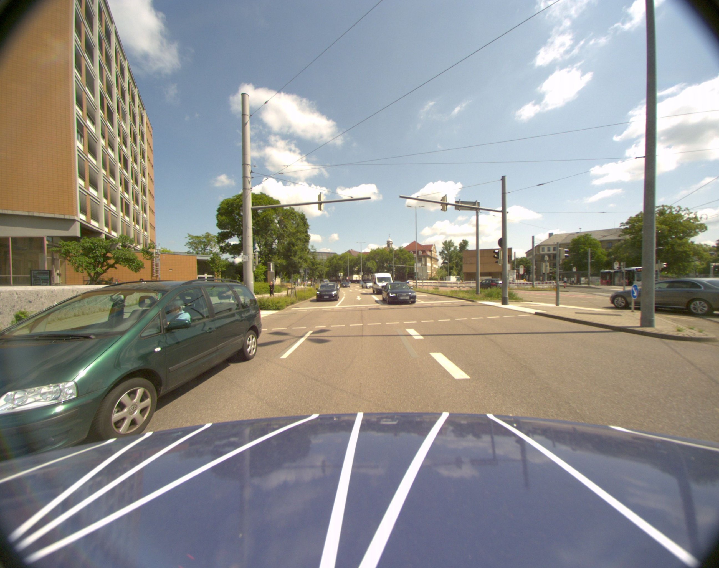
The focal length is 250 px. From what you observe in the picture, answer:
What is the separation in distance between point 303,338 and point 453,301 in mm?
13966

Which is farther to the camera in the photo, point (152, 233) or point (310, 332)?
point (152, 233)

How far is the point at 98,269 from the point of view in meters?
24.1

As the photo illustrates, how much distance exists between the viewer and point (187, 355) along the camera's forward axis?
3462 millimetres

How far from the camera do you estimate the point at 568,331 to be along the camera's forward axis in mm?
7719

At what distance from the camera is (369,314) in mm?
13062

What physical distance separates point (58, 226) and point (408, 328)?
111 ft

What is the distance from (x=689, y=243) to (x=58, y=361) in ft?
336

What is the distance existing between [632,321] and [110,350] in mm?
13125

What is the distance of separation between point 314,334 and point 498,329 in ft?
20.4

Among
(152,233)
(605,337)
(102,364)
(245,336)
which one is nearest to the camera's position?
(102,364)

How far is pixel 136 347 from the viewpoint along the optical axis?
282 cm

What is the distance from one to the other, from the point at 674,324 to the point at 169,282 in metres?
41.0

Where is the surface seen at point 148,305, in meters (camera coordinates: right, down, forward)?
(-2.98, 0.27, 3.55)

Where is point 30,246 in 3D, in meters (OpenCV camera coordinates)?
(-35.29, -4.26, 26.97)

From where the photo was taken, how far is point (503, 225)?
14.1 m

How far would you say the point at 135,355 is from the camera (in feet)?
9.20

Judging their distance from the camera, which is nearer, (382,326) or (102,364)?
(102,364)

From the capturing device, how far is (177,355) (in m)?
3.32

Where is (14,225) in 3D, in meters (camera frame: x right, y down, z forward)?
(-30.25, -5.39, 22.04)

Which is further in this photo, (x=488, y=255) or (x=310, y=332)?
(x=488, y=255)

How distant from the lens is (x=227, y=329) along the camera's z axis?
4550 millimetres

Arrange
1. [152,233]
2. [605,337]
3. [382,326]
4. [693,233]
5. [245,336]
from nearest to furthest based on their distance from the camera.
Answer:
1. [245,336]
2. [605,337]
3. [382,326]
4. [152,233]
5. [693,233]
